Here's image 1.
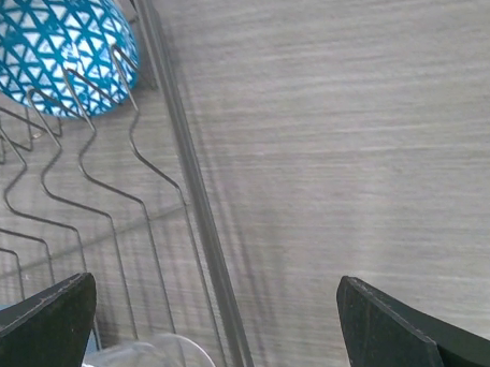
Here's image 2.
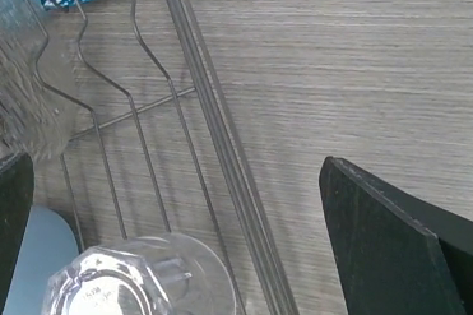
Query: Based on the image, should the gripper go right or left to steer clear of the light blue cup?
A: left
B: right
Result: B: right
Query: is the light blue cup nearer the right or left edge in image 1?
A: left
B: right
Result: A: left
